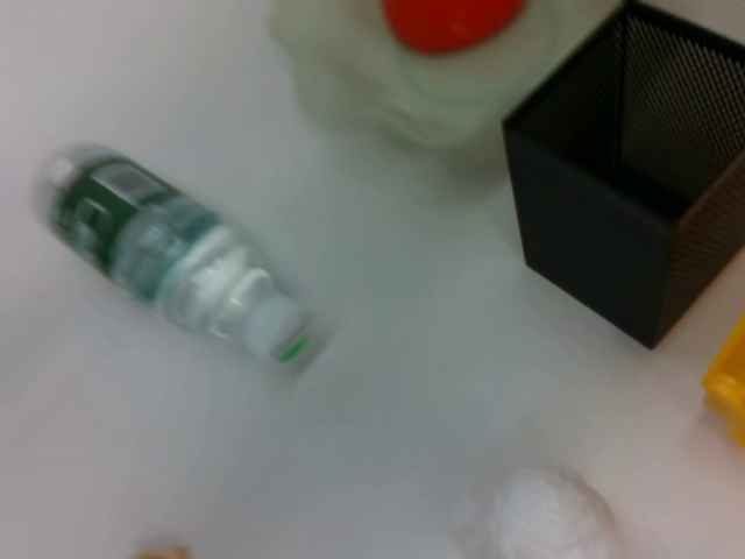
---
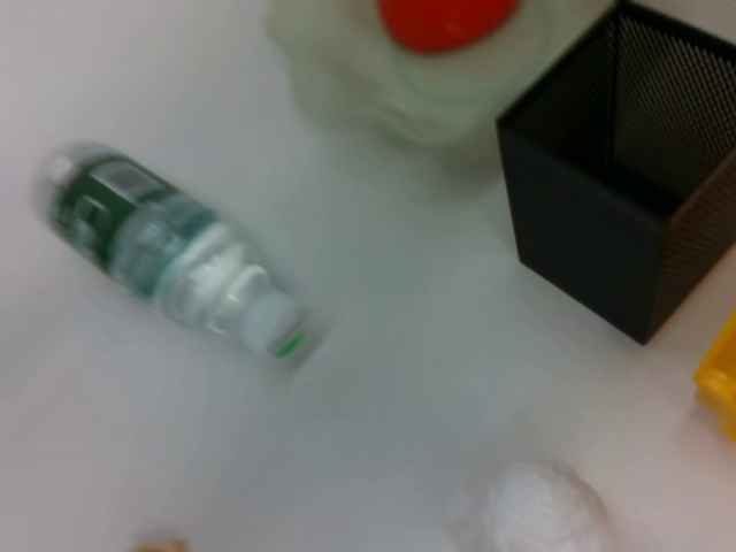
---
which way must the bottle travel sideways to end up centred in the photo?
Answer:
Right
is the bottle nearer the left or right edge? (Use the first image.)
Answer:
Left
